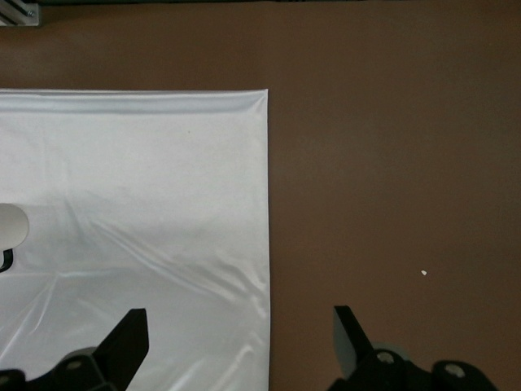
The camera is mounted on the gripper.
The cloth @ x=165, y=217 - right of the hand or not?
Nope
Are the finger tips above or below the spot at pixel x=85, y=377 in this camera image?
Above
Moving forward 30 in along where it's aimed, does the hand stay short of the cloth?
Nope
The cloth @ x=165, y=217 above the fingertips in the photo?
Yep
